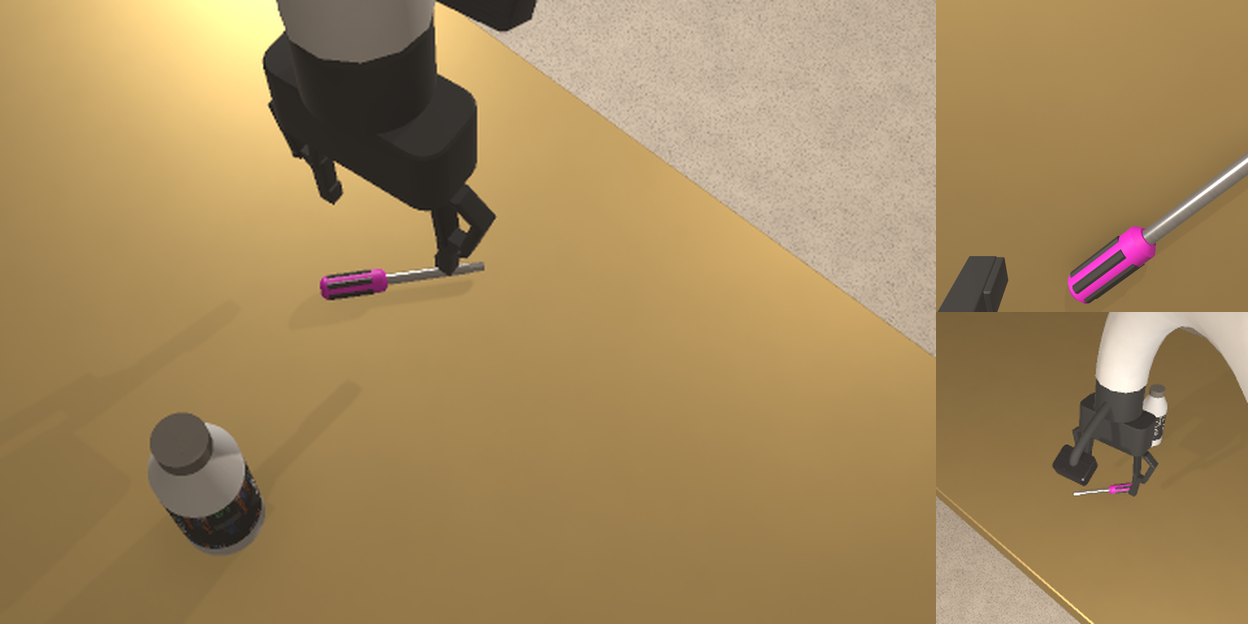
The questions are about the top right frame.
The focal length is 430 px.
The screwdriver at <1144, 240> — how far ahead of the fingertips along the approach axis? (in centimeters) 3.1 cm along the approach axis.
